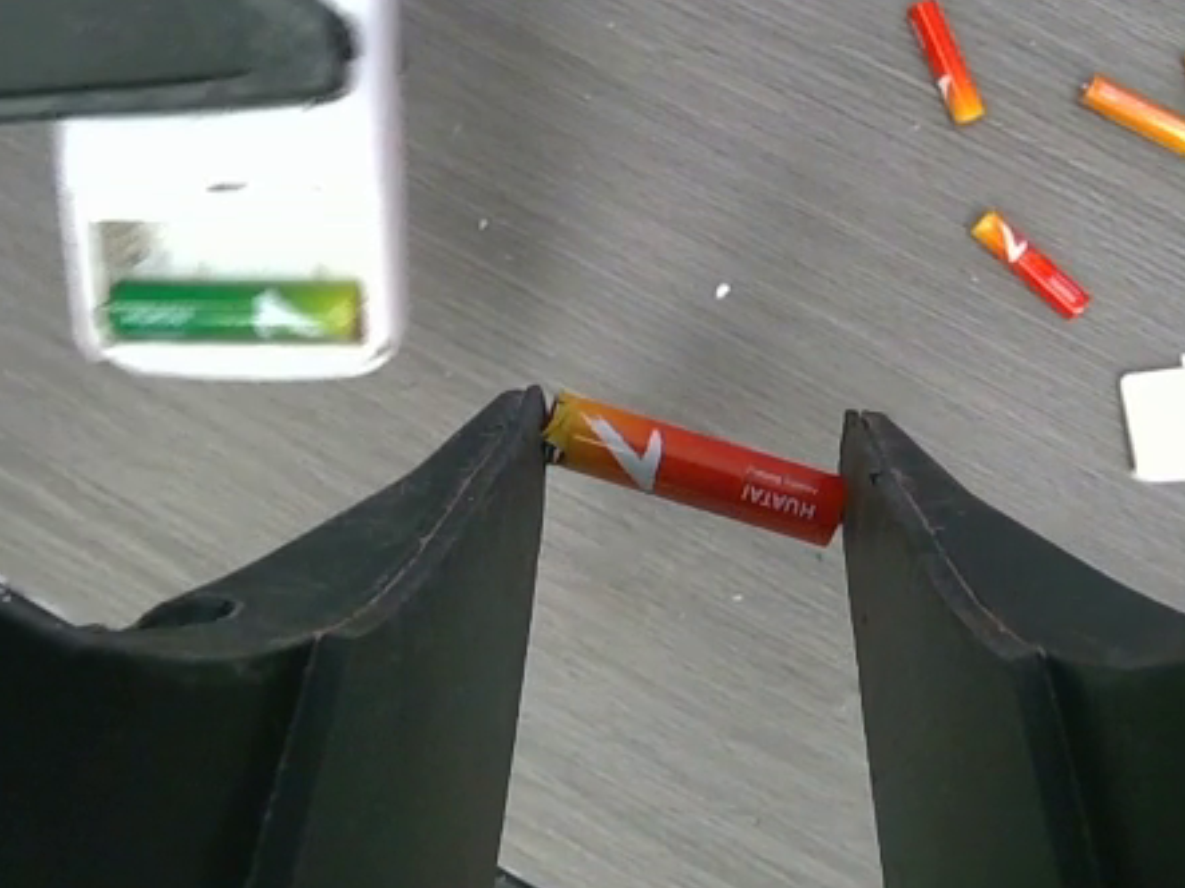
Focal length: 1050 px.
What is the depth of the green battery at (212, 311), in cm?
17.6
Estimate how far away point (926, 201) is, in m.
0.341
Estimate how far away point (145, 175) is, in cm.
16.8
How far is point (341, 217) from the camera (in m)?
0.171
